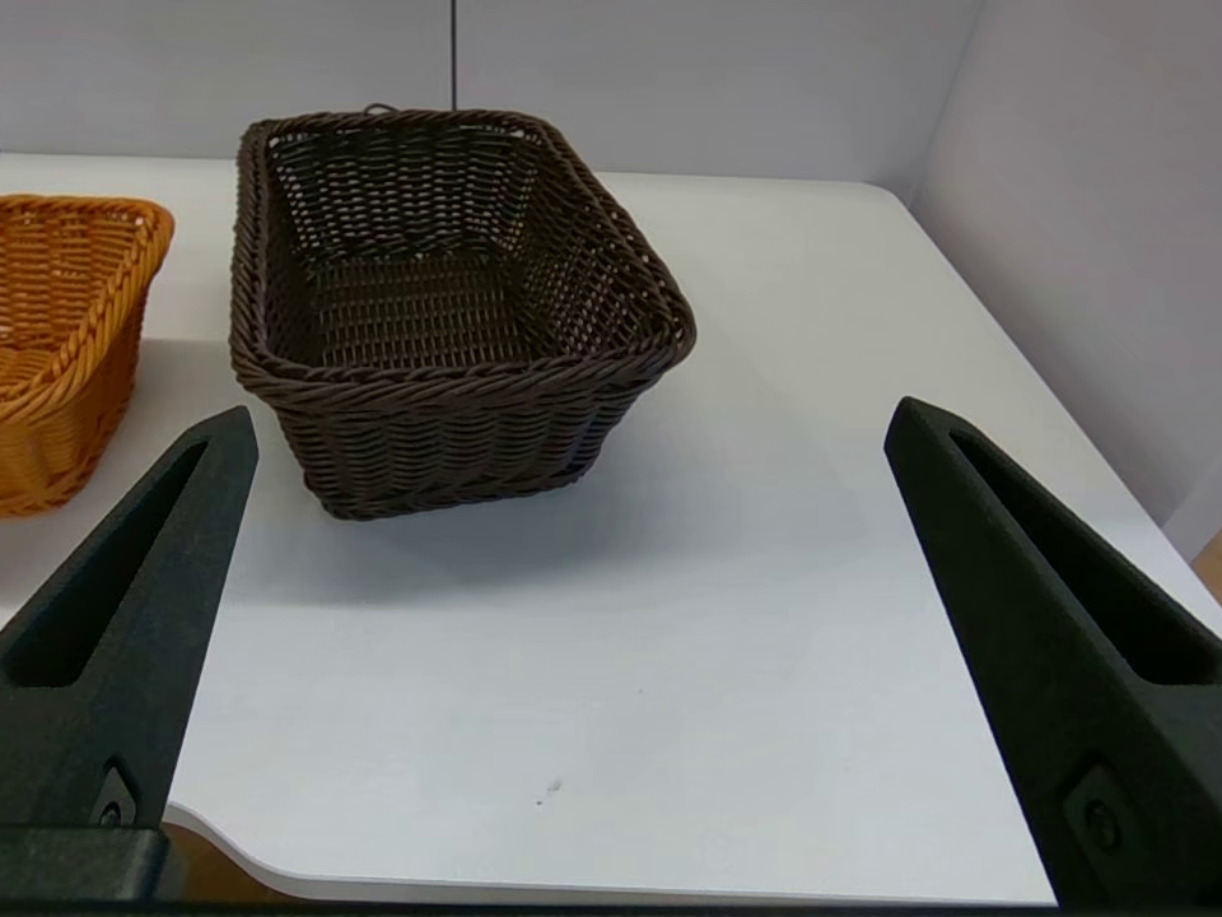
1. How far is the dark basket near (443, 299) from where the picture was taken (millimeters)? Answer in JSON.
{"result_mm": 538}
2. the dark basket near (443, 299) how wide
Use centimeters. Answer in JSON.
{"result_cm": 19.8}
